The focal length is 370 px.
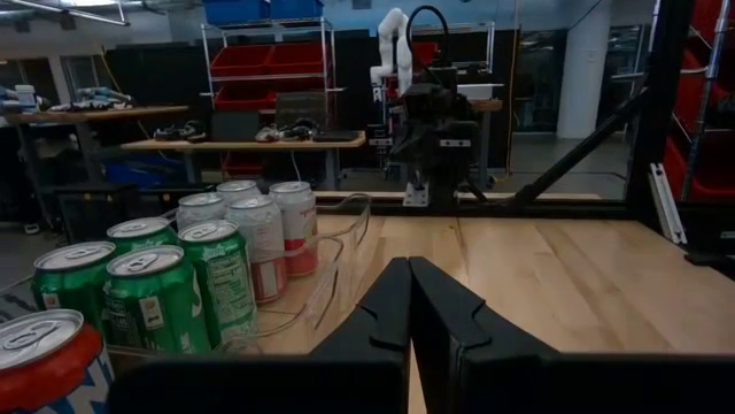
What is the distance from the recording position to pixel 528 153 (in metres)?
4.700

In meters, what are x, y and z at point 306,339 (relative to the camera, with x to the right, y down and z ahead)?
(-0.067, 0.136, 0.390)

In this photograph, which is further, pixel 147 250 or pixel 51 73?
pixel 51 73

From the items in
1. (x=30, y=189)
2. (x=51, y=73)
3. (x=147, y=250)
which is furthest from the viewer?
(x=51, y=73)

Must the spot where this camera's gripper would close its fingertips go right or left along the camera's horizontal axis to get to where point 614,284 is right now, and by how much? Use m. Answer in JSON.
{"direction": "right", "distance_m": 0.306}

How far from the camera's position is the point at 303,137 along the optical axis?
2.823 meters

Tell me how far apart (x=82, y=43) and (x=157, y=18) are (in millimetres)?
980

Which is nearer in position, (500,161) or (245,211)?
(245,211)

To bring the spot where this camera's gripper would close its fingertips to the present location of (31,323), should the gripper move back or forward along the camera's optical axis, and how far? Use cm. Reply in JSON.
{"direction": "forward", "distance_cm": 10.6}

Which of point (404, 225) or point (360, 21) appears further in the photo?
point (360, 21)

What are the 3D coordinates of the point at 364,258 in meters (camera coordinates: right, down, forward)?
(-0.008, 0.074, 0.578)

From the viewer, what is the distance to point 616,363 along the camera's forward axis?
0.035 m

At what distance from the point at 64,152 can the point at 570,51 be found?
18.622 ft

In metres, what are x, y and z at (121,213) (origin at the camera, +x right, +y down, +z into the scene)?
(-1.779, 0.020, 2.638)

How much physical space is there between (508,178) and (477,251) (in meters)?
3.598

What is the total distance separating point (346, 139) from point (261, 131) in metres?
0.714

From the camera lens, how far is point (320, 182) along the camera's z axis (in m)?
3.269

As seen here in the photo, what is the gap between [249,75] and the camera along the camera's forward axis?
11.999 ft

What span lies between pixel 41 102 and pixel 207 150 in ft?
5.942

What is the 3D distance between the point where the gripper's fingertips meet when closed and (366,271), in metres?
0.431

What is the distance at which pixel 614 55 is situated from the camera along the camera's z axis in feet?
15.180

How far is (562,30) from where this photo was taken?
4.622m

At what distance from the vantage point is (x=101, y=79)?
14.576ft

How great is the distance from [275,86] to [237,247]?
3.690 m

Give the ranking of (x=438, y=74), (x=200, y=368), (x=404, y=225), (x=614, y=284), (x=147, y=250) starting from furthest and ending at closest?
(x=404, y=225) → (x=438, y=74) → (x=614, y=284) → (x=147, y=250) → (x=200, y=368)

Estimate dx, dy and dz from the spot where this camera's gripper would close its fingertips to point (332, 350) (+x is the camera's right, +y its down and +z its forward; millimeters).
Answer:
(-16, 3, -51)

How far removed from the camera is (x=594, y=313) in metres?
0.417
